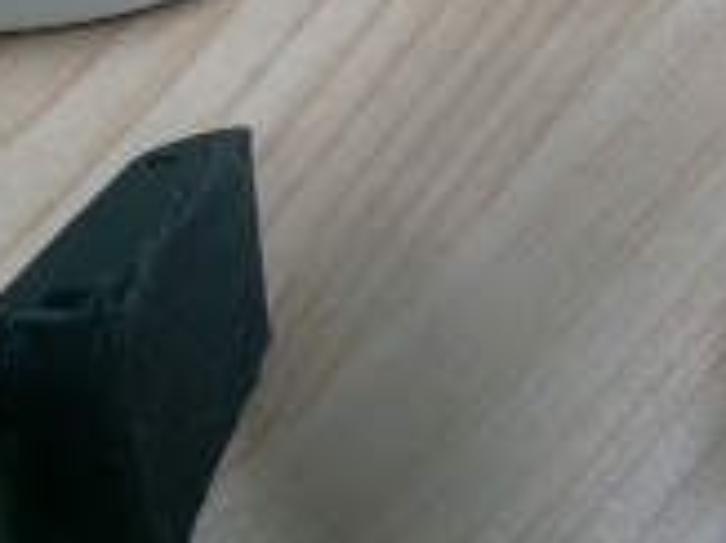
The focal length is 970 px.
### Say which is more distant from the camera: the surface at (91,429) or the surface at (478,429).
The surface at (478,429)

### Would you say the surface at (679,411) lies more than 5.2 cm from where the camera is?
Yes

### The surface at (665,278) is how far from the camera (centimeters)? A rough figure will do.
Approximately 10 cm

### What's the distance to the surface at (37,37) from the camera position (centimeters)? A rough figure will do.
Approximately 13 cm

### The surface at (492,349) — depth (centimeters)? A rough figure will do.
Approximately 10 cm

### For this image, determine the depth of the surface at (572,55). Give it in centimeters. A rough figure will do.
Approximately 12 cm

